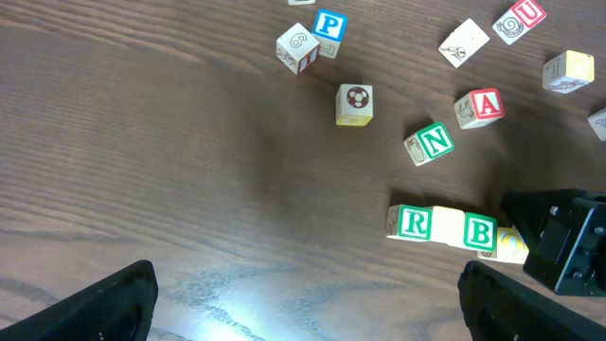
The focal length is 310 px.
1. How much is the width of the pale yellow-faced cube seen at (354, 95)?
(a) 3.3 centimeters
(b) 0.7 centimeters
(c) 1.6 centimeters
(a)
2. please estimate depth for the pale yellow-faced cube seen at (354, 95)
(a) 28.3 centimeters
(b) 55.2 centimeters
(a)
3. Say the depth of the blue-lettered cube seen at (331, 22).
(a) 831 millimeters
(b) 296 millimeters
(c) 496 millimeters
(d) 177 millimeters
(b)
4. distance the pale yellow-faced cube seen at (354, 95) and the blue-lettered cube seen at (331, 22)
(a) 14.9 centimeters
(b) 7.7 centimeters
(b)
